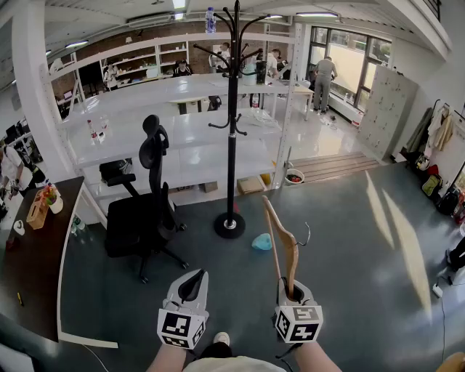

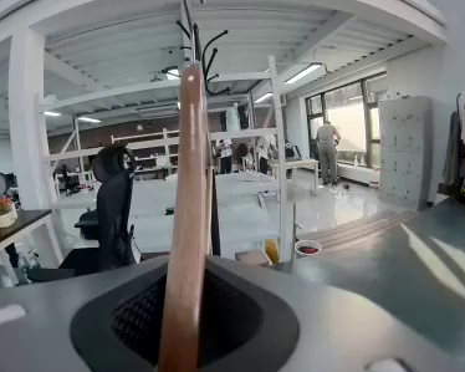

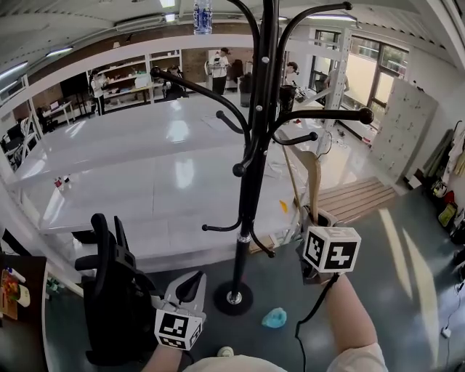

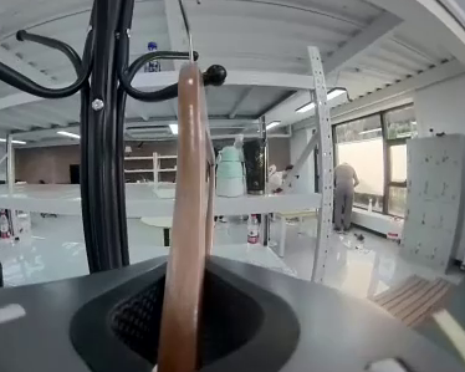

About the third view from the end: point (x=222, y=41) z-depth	2.30 m
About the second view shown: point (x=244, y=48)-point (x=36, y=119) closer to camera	Point (x=36, y=119)
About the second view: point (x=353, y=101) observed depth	4.10 m
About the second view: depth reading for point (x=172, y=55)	2.44 m
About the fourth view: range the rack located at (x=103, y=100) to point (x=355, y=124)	5.01 m
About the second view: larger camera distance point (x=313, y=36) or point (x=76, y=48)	Point (x=313, y=36)
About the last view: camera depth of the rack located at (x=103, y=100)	0.15 m
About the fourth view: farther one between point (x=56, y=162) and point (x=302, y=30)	Point (x=56, y=162)
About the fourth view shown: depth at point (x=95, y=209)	0.16 m
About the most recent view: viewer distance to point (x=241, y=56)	1.98 m
